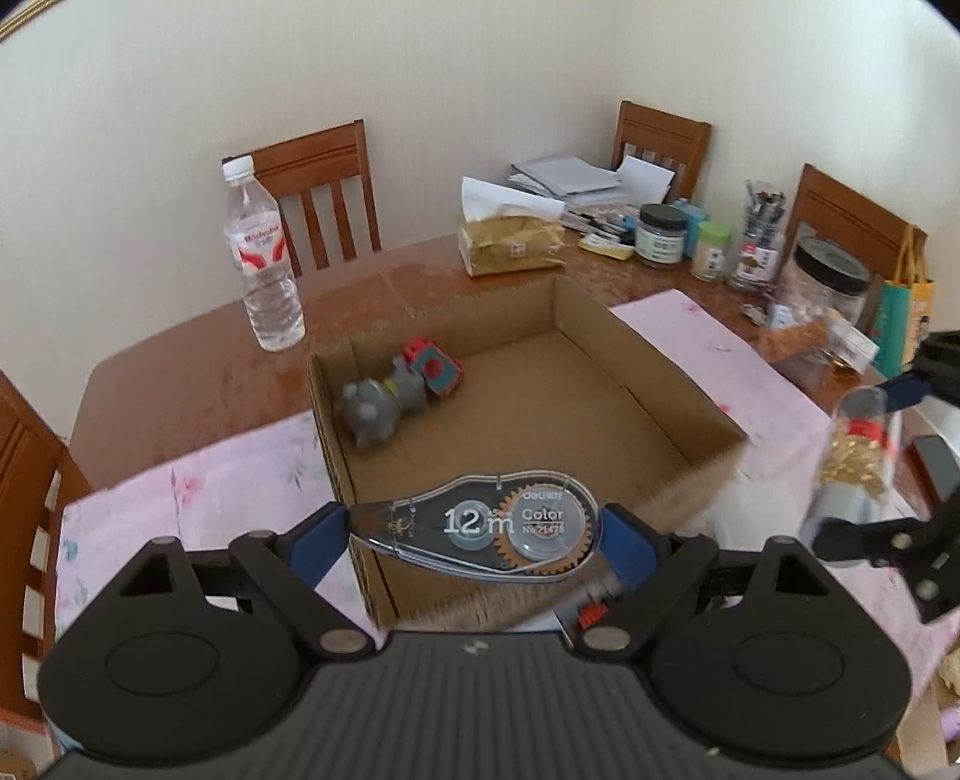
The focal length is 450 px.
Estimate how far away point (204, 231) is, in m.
0.98
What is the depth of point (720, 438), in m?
0.27
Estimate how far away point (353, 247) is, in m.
1.17
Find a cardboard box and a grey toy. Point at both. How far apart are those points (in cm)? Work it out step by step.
Cardboard box: at (561, 388), depth: about 38.6 cm
Grey toy: at (371, 407), depth: about 32.8 cm
Difference across the image: about 15.4 cm
Depth difference = 38.6 - 32.8 = 5.8 cm
Total distance = sqrt(difference across the image^2 + depth difference^2) = sqrt(15.4^2 + 5.8^2) = 16.5 cm
